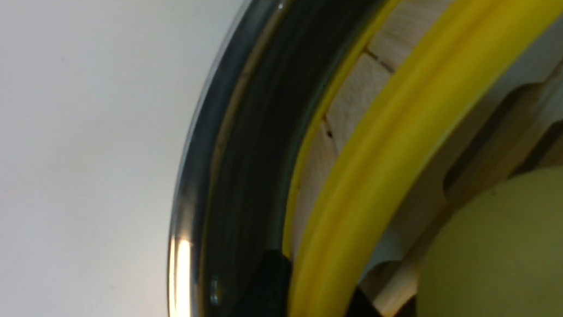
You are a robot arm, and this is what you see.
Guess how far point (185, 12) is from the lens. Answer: I'd say 16.6 cm.
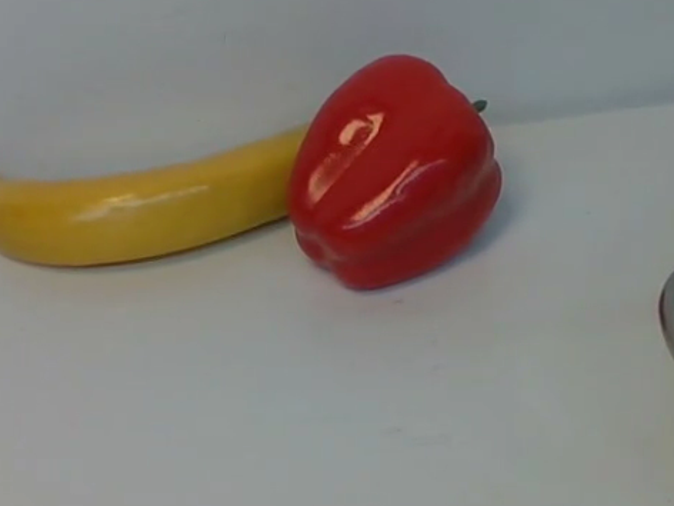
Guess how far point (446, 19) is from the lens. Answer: I'd say 59.7 cm.
